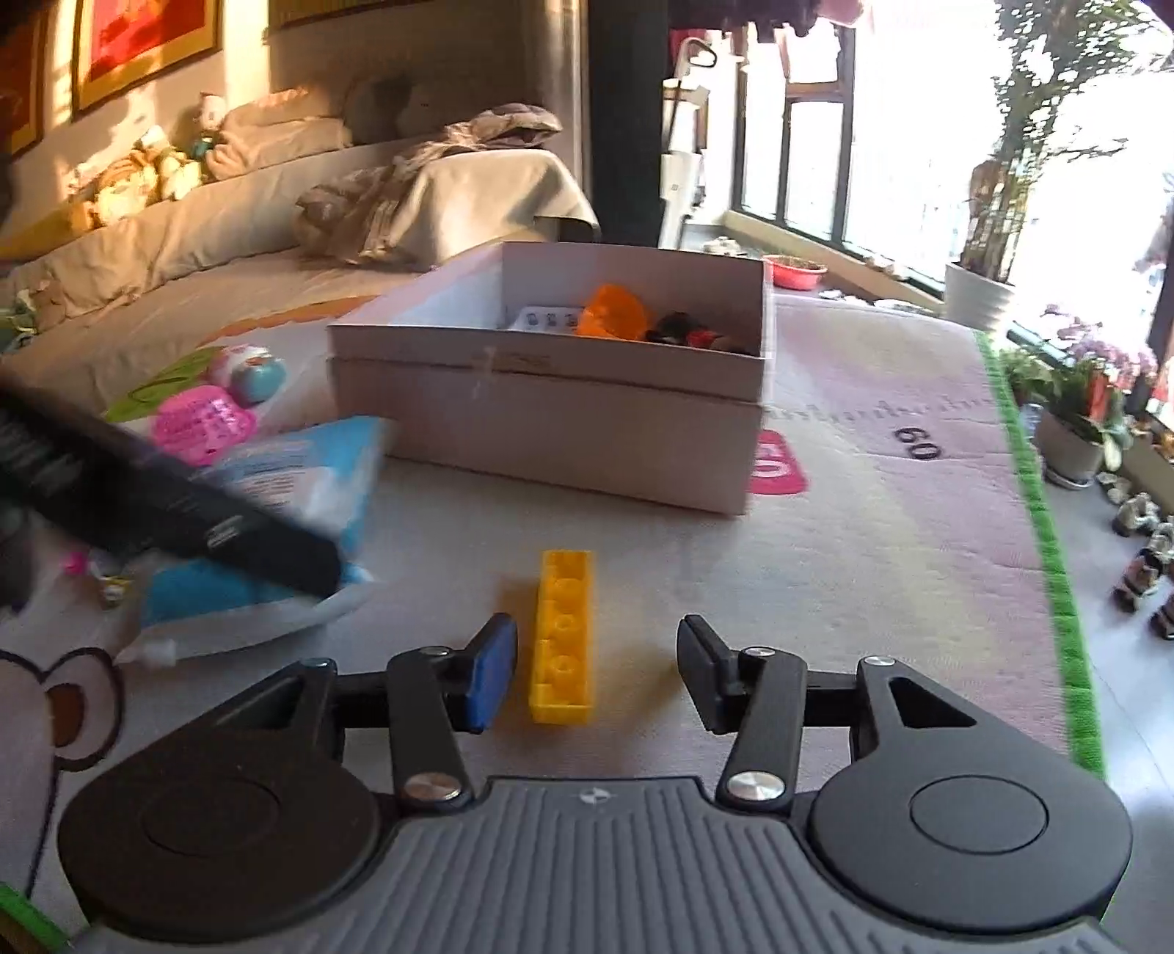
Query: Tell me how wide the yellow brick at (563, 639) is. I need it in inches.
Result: 0.6 in.
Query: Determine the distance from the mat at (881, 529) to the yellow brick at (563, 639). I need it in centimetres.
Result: 14.6 cm.
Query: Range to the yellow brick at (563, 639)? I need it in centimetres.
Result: 15.0 cm.
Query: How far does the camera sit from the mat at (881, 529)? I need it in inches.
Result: 8.2 in.
